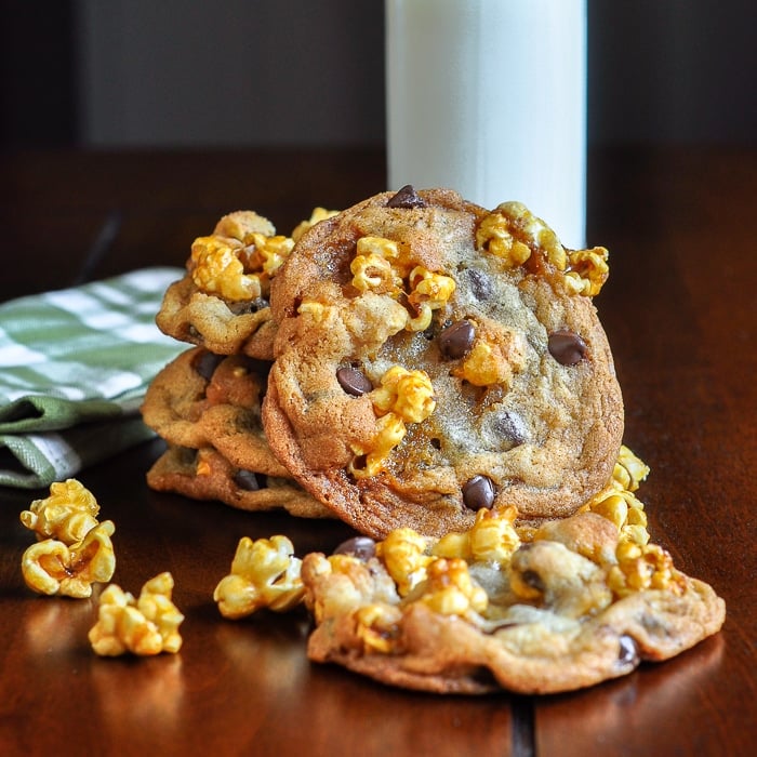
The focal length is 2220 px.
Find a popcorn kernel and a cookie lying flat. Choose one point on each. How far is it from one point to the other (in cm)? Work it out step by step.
Popcorn kernel: at (137, 621), depth ≈ 49.0 cm
Cookie lying flat: at (503, 608), depth ≈ 49.2 cm
Difference across the image ≈ 8.1 cm
Depth difference = 49.2 − 49.0 = 0.2 cm
Straight-line distance = √(difference across the image² + depth difference²) = √(8.1² + 0.2²) = 8.1 cm
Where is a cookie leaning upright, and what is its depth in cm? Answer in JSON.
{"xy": [441, 366], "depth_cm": 56.8}
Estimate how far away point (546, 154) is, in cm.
73.3
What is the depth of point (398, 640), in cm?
47.9
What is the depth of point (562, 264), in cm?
57.6
